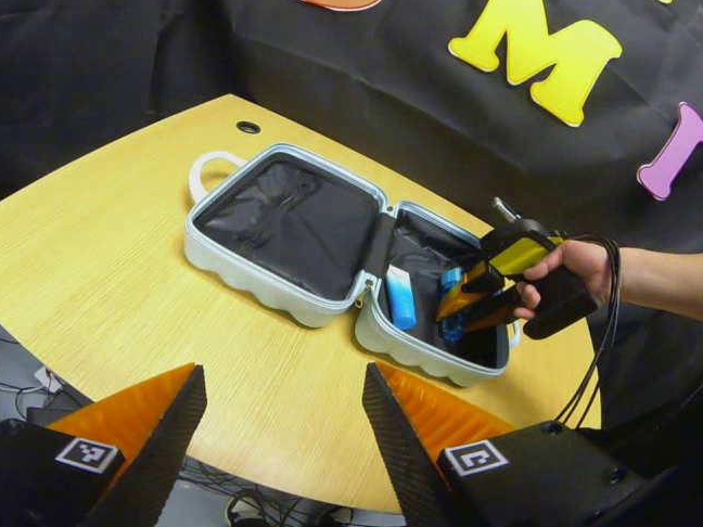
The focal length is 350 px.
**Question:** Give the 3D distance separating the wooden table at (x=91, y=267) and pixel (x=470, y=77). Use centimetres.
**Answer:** 76.8 centimetres

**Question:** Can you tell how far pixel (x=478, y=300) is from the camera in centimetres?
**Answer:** 44.2 centimetres

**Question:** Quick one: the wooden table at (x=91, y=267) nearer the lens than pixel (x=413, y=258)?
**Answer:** yes

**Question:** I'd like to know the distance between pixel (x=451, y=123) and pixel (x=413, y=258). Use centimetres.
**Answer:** 37.4 centimetres

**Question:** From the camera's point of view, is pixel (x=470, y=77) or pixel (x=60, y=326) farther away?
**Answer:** pixel (x=470, y=77)

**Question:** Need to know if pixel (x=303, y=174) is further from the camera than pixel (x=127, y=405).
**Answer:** yes

